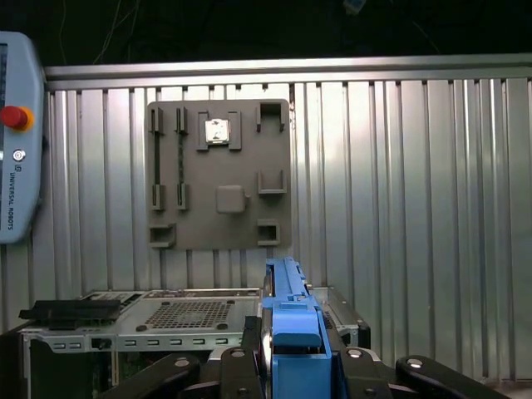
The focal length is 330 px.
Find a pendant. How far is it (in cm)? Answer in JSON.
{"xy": [16, 133], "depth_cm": 45.1}
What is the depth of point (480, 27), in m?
1.33
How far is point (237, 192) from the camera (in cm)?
34.2
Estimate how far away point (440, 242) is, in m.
0.49
